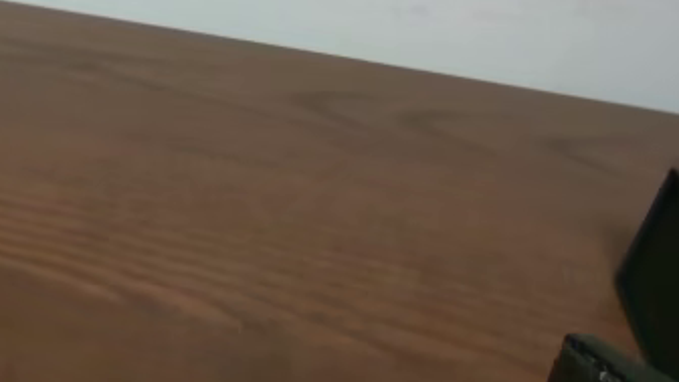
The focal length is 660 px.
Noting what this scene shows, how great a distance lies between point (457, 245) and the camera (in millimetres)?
419

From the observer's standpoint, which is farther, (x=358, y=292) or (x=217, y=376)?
(x=358, y=292)

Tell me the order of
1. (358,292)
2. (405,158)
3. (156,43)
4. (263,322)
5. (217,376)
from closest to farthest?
(217,376), (263,322), (358,292), (405,158), (156,43)

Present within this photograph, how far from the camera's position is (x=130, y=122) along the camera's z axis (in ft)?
1.53

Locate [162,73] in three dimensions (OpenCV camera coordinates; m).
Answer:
(-0.150, -0.099, 0.535)

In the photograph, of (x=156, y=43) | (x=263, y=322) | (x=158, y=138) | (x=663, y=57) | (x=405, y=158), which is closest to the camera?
(x=263, y=322)

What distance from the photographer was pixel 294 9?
2.065 feet

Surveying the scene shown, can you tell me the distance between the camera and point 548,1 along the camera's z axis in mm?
609

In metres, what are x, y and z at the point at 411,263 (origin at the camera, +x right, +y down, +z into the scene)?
(0.039, 0.041, 0.396)

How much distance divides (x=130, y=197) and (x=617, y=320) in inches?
11.31

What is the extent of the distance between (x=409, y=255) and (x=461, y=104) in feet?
0.73

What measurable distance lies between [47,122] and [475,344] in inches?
12.53

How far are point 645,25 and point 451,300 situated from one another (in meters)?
0.38

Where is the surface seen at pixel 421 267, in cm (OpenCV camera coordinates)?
(4.5, 4.3, 39.6)

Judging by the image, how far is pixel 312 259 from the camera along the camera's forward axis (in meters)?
0.38

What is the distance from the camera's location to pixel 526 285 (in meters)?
0.40

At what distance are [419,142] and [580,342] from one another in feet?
1.39

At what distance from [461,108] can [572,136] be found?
0.09m

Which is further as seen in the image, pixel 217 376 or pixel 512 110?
pixel 512 110

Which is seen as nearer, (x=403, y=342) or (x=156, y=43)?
(x=403, y=342)

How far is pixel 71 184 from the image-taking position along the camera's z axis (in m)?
0.40

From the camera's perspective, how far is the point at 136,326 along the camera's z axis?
12.52 inches

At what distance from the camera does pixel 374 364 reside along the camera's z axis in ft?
1.08
